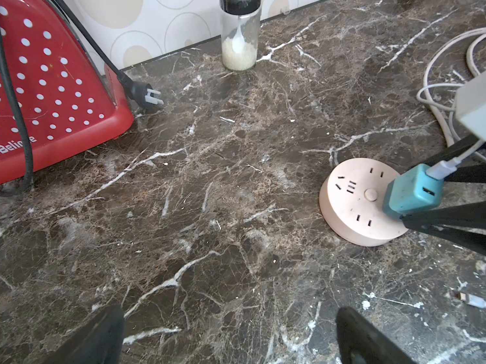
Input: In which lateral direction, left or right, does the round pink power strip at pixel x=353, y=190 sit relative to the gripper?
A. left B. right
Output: B.
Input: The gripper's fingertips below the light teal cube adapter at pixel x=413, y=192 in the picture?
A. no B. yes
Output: B.
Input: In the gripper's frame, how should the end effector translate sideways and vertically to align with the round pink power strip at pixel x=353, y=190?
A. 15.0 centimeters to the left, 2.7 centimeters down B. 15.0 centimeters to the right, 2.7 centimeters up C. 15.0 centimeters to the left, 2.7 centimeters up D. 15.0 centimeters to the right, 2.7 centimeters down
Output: D.
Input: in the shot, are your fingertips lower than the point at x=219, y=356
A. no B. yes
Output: A.
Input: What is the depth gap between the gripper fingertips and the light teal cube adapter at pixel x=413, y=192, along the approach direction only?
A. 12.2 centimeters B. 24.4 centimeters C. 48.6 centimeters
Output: A.
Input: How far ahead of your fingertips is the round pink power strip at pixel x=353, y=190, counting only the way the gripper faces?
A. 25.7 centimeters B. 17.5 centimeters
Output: B.
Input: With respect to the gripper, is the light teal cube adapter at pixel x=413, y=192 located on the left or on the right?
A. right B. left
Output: A.
